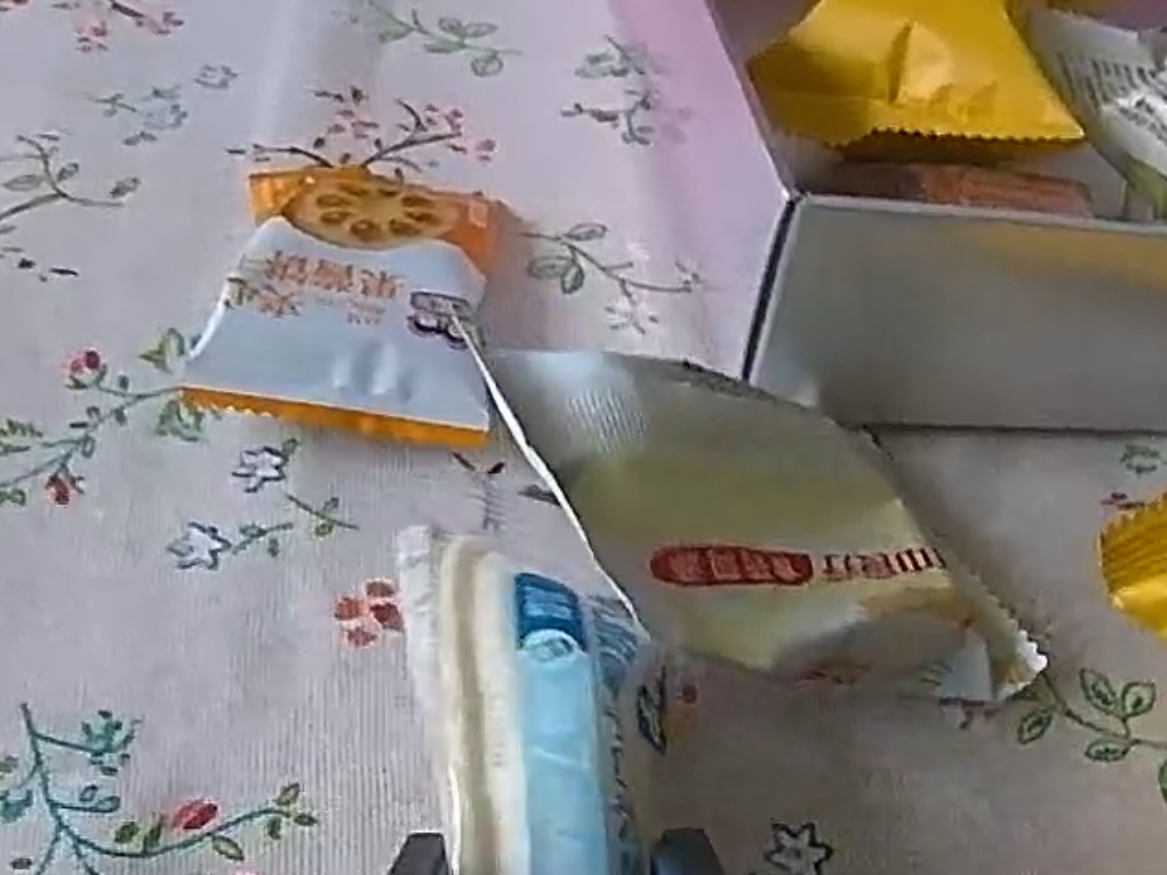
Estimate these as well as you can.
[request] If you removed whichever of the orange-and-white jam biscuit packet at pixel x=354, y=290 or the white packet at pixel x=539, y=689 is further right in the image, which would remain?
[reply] the orange-and-white jam biscuit packet
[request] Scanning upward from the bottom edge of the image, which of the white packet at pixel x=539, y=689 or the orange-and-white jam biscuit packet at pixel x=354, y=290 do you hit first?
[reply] the white packet
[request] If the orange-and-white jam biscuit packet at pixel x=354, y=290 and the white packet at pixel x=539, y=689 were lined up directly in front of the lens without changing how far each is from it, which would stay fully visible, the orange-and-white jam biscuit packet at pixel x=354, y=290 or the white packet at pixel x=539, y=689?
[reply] the white packet
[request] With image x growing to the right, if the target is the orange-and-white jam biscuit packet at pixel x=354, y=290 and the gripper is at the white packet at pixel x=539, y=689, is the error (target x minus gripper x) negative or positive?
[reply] negative
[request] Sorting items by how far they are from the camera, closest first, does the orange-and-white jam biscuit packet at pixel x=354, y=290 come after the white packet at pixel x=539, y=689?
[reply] yes
